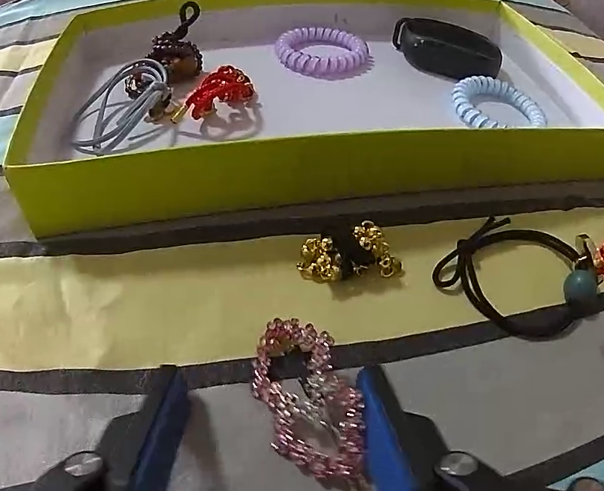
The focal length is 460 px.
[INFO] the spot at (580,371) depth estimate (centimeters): 13.1
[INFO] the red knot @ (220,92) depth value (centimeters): 18.3
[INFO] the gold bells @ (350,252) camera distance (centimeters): 14.5
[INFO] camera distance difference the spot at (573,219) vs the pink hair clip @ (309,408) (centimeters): 5.6
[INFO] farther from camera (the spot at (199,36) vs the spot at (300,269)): spot at (199,36)
